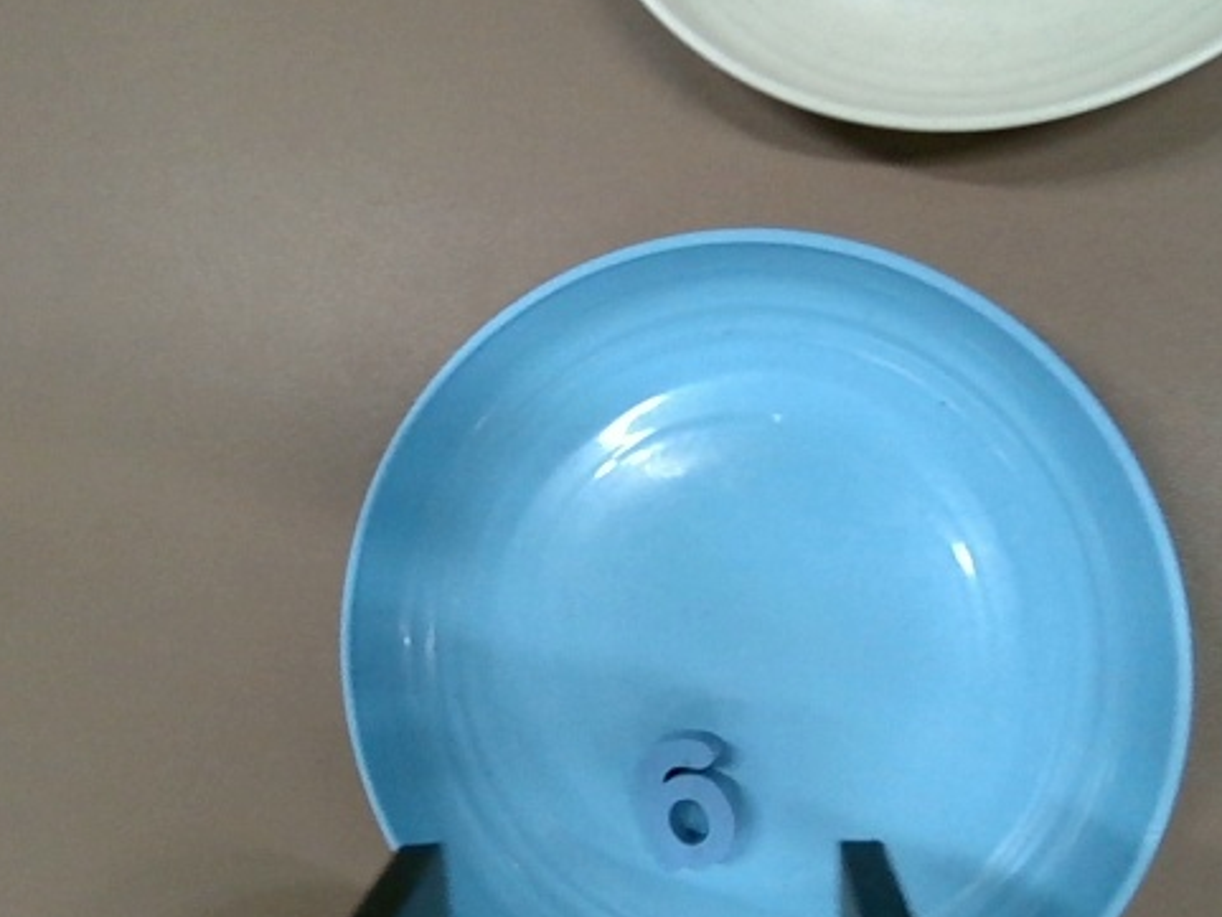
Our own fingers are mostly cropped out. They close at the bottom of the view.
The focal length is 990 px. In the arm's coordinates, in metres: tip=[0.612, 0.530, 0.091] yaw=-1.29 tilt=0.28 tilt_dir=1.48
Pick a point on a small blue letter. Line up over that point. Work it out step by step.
Small blue letter: at (689, 801)
Where the gripper would land: (758, 742)
Error right in the picture ≈ -0.018 m
Error up in the picture ≈ -0.016 m
Picture right, in the arm's axes = (cos(yaw), sin(yaw)) = (cos(-1.29), sin(-1.29)) = (0.277, -0.961)
Picture up, in the arm's axes = (-sin(yaw), cos(yaw)) = (0.961, 0.277)
Move = error right × picture right + error up × picture up = -0.018 × (0.277, -0.961) + (-0.016) × (0.961, 0.277) = (-0.020, 0.013) m
Goal = tip + move = (0.612, 0.530) + (-0.020, 0.013) = (0.592, 0.543) m
Distance to move = √((-0.020)² + 0.013²) = 0.024 m
Lined up already (within 0.02 m)? 0.024 ≥ 0.02, so no
